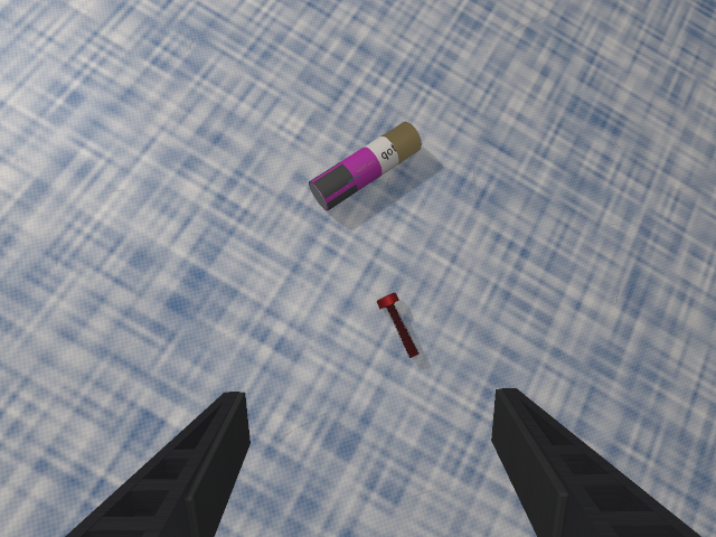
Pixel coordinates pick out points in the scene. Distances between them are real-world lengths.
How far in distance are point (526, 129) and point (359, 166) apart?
0.116m

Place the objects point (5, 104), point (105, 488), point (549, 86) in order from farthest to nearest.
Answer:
1. point (549, 86)
2. point (5, 104)
3. point (105, 488)

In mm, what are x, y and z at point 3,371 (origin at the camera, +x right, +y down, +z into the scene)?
(-166, 49, 181)

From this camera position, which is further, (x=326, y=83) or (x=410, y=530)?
(x=326, y=83)

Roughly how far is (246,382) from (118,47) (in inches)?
7.94

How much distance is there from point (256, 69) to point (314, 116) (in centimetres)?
4.5

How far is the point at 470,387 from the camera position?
0.673ft

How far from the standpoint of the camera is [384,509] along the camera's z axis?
189mm

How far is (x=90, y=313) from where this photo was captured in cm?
19.1

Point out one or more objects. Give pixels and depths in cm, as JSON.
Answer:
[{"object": "battery", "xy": [365, 166], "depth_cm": 20.4}, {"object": "bolt", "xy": [398, 322], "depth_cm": 20.0}]

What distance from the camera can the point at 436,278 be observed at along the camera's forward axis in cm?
21.5

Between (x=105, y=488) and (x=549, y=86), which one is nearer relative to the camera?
(x=105, y=488)

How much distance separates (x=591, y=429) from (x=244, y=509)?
18.3 cm

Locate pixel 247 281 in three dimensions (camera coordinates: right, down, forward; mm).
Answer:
(-58, 7, 203)

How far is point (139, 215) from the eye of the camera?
203mm

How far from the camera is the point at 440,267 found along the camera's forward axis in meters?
0.216

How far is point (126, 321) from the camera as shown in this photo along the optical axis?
19.2 cm

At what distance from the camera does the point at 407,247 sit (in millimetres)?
217
